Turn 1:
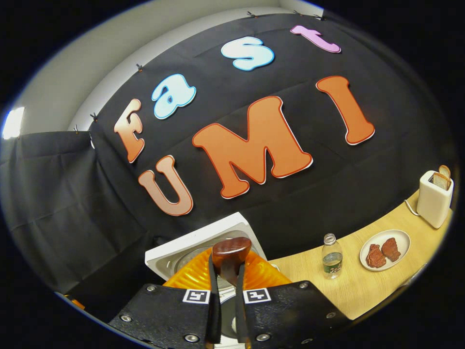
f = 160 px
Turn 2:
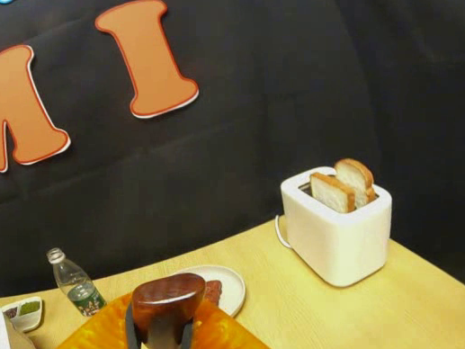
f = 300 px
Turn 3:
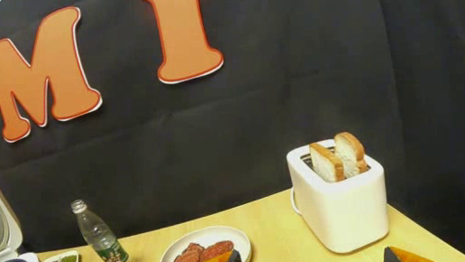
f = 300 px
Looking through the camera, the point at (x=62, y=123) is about 66 cm away.
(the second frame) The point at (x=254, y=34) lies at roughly 62 cm from the camera.
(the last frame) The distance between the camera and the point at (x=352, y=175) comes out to 39 cm.
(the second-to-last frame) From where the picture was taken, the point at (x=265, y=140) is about 70 cm away.
